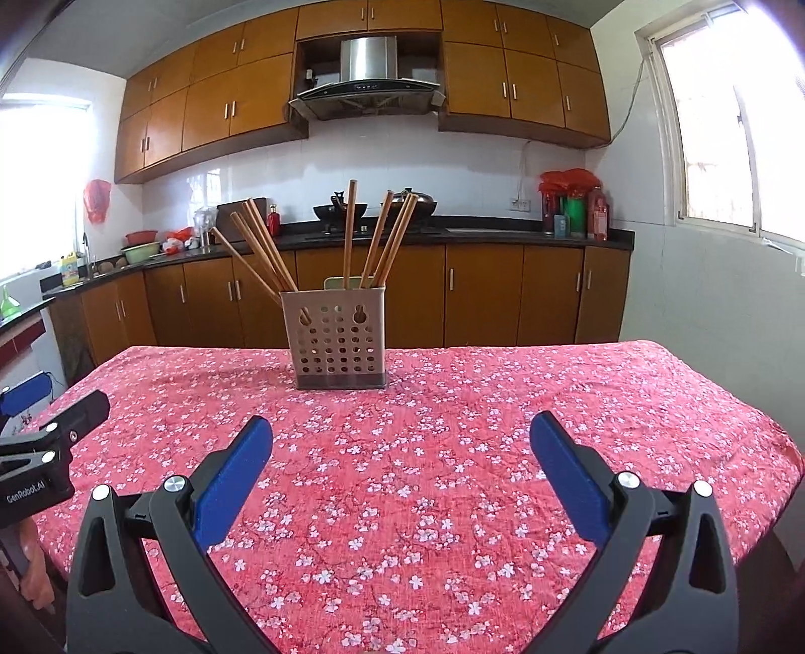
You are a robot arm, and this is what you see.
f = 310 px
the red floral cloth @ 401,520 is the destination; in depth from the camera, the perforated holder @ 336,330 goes closer
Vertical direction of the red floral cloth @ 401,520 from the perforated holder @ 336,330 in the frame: down
